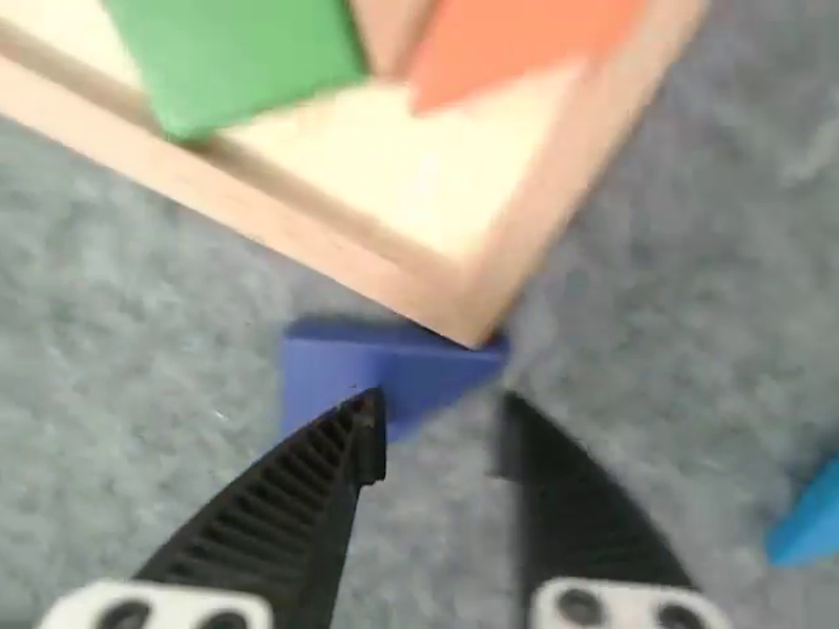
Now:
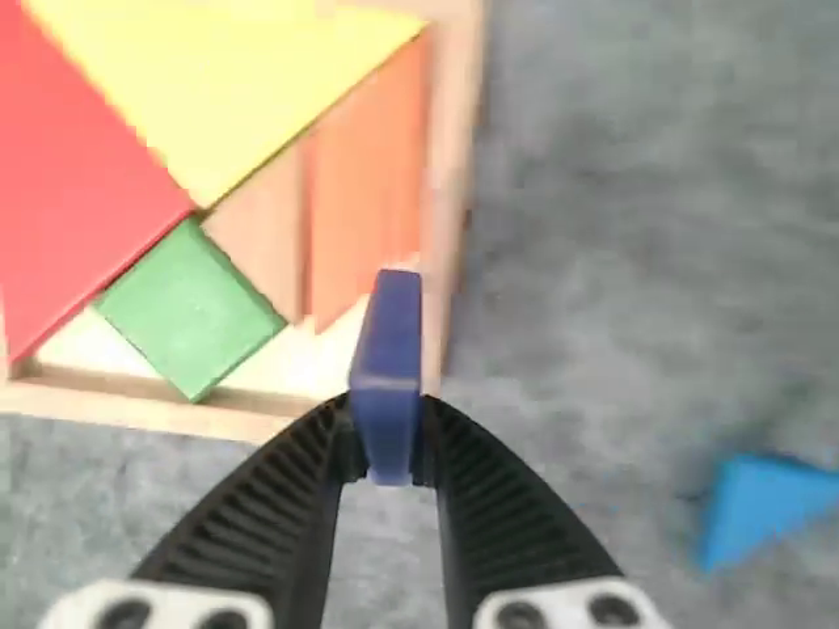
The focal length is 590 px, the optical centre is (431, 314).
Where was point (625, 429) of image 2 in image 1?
[758, 371]
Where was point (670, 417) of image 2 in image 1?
[816, 372]
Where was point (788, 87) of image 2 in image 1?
out of view
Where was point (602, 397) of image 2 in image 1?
[753, 324]
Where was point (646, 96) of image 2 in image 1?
out of view
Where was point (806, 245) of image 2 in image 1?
out of view
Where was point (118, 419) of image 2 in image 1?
[83, 132]
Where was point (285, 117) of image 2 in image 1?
out of view
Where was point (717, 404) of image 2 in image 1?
out of view
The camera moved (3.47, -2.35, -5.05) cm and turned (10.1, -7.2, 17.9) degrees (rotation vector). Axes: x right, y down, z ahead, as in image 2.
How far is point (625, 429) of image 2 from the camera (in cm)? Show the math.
In image 1: (758, 371)
Lens distortion: small
With the camera's turn undone = (758, 371) rotated by (-10.1, 7.2, -17.9) degrees = (888, 358)
Parallax in x = 888 - 625 = 263 px
Pixels from centre = 888 - 431 = 457 px
Depth = (focal length × move right - pixels from centre × move ahead) / parallax = (590 × 3.47 - 457 × (-5.05)) / 263 = (2047.3 - (-2307.85)) / 263 = 4355.15 / 263 = 16.6 cm
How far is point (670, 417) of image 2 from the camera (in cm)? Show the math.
In image 1: (816, 372)
Lens distortion: small
With the camera's turn undone = (816, 372) rotated by (-10.1, 7.2, -17.9) degrees = (954, 339)
Parallax in x = 954 - 670 = 284 px
Pixels from centre = 954 - 431 = 523 px
Depth = (focal length × move right - pixels from centre × move ahead) / parallax = (590 × 3.47 - 523 × (-5.05)) / 284 = (2047.3 - (-2641.15)) / 284 = 4688.45 / 284 = 16.5 cm
